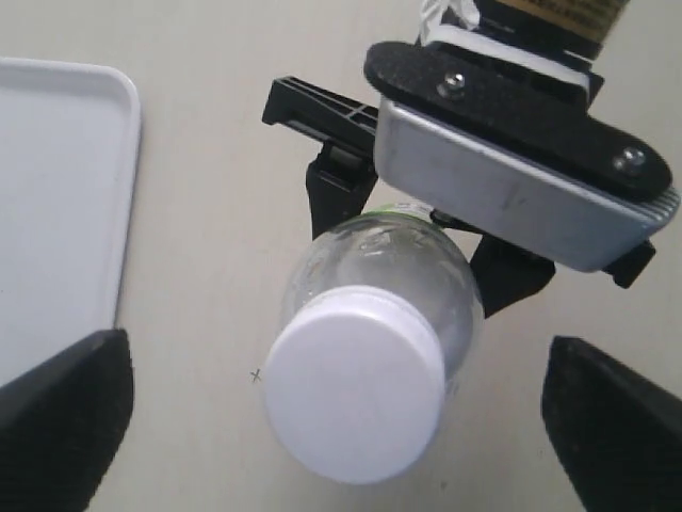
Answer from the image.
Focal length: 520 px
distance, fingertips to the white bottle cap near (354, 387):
0.6 inches
